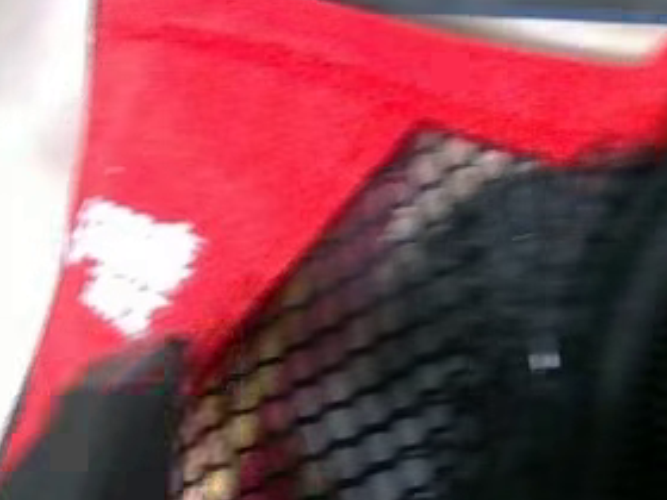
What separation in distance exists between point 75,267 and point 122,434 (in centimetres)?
5.6

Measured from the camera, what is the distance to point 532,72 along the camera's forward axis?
97mm

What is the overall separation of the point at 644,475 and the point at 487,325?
0.060 ft

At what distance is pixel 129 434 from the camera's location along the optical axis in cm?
7.4

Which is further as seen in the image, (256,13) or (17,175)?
(17,175)

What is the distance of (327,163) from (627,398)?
0.046 m

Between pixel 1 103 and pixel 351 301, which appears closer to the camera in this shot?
pixel 351 301

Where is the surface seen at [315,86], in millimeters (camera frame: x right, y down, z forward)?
(-2, -20, 114)

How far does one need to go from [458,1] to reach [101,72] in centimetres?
5.8

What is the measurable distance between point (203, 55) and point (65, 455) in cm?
7.3

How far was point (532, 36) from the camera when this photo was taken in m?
0.108

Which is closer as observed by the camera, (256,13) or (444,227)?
(444,227)

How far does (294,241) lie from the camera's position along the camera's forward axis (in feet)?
0.354

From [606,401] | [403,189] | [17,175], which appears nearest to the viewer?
[606,401]

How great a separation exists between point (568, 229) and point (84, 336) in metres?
0.062

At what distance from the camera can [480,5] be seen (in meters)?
0.113

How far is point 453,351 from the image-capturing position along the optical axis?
0.086m

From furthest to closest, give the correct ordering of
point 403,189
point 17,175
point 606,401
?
point 17,175 > point 403,189 > point 606,401

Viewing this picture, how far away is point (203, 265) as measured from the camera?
0.374ft

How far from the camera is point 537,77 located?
0.097m

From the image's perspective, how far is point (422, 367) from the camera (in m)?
0.088

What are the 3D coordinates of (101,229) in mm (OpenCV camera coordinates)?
(-32, -3, 128)

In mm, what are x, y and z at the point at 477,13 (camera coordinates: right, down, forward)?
(17, -28, 113)
